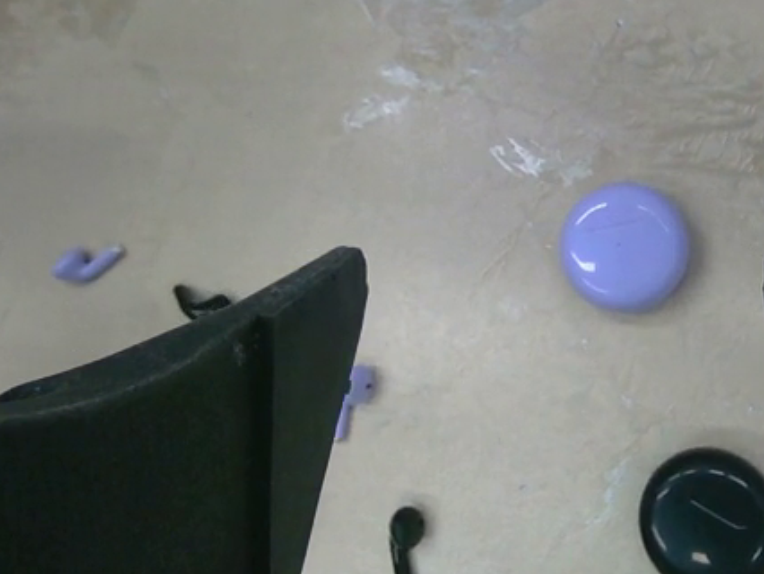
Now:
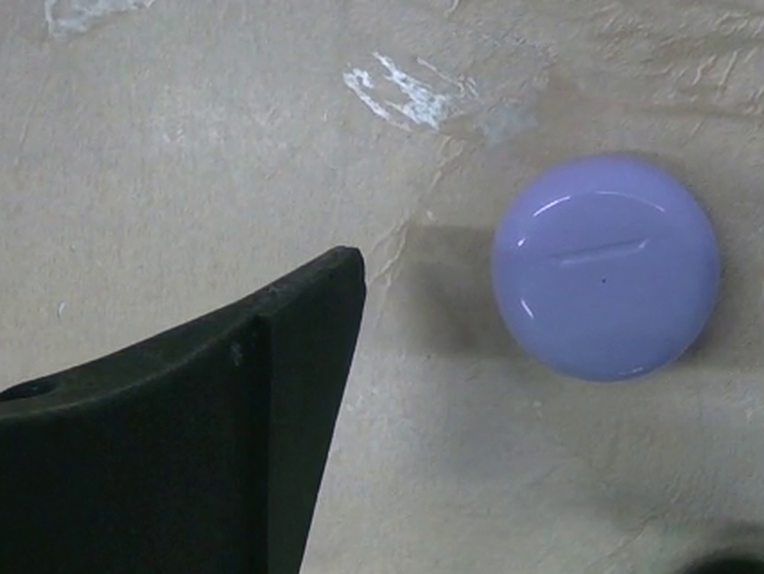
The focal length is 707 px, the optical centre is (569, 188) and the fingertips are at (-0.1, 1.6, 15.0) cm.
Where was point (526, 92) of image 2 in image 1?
[587, 157]
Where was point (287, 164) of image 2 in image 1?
[455, 196]
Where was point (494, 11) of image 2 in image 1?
[571, 115]
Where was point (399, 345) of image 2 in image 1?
[506, 300]
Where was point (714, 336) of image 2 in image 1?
[693, 299]
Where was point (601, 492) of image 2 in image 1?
[621, 403]
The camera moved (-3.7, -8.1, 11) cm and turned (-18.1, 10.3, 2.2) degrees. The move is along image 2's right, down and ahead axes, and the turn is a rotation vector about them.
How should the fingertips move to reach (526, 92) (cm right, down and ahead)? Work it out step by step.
In image 1: (587, 157)
Lens distortion: small
With the camera's turn undone = (587, 157) rotated by (18.1, -10.3, -2.2) degrees = (449, -79)
Parallax in y = -79 - 92 = -171 px
Pixels from centre = -79 - 188 = -267 px
Depth = (focal length * move down - pixels from centre * move ahead) / parallax = (707 * (-8.1) - (-267) * 11) / (-171) = (-5726.7 - (-2937)) / (-171) = -2789.7 / (-171) = 16.3 cm
Right of the camera = (x - centre x) * depth / focal length = (526 - 569) * 16.3 / 707 = -1.0 cm
Down from the camera = (y - centre y) * depth / focal length = (92 - 188) * 16.3 / 707 = -2.2 cm
From the fingertips = (right, down, depth) - fingertips = (-1.0, -2.2, 16.3) - (-0.1, 1.6, 15.0) = (-0.9, -3.8, 1.3) cm
Between the fingers? no
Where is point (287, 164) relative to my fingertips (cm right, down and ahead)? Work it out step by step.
In image 1: (455, 196)
Lens distortion: small
With the camera's turn undone = (455, 196) rotated by (18.1, -10.3, -2.2) degrees = (305, -33)
Parallax in y = -33 - 164 = -197 px
Pixels from centre = -33 - 188 = -221 px
Depth = (focal length * move down - pixels from centre * move ahead) / parallax = (707 * (-8.1) - (-221) * 11) / (-197) = (-5726.7 - (-2431)) / (-197) = -3295.7 / (-197) = 16.7 cm
Right of the camera = (x - centre x) * depth / focal length = (287 - 569) * 16.7 / 707 = -6.7 cm
Down from the camera = (y - centre y) * depth / focal length = (164 - 188) * 16.7 / 707 = -0.6 cm
From the fingertips = (right, down, depth) - fingertips = (-6.7, -0.6, 16.7) - (-0.1, 1.6, 15.0) = (-6.6, -2.2, 1.7) cm
Between the fingers? no
